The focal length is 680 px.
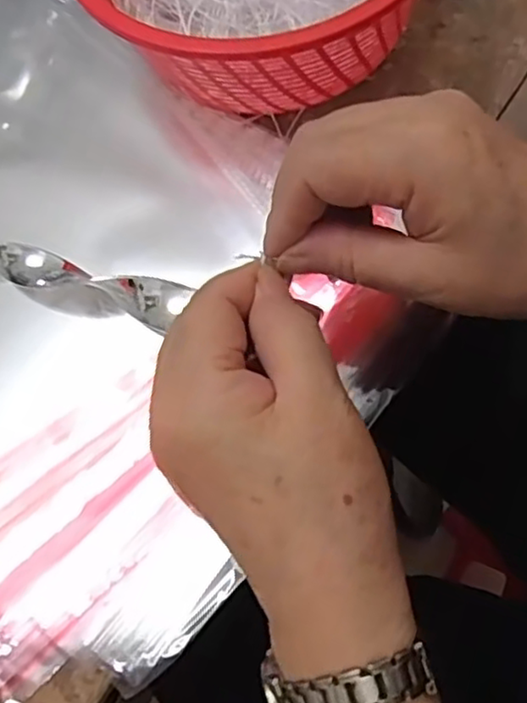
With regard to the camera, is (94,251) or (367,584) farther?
(94,251)

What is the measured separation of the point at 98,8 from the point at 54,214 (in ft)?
0.329

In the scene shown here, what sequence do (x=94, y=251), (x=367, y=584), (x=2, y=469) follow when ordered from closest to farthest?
(x=367, y=584)
(x=2, y=469)
(x=94, y=251)

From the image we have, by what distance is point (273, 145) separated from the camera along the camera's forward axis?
33.5 cm

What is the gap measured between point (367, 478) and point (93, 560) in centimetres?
13.1

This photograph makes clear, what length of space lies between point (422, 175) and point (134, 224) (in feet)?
0.575

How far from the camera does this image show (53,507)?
0.286m

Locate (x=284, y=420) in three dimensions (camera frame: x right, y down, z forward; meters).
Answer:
(0.007, 0.020, 0.204)

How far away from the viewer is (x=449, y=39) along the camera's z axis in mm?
356

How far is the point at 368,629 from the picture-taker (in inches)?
7.79

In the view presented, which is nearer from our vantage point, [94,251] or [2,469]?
[2,469]

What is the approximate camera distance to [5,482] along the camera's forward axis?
29.6 centimetres

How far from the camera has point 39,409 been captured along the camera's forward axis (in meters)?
0.314

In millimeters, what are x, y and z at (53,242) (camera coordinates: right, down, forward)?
(-100, -54, 340)

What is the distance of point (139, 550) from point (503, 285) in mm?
175

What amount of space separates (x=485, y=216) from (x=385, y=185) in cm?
3.3

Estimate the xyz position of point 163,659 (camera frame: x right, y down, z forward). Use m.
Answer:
(-0.036, 0.115, 0.268)

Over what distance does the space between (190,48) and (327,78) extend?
0.225 ft

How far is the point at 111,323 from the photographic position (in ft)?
1.058

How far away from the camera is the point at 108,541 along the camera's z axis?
28.2cm

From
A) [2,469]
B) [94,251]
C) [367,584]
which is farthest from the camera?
[94,251]

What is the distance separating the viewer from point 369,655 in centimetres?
19.9
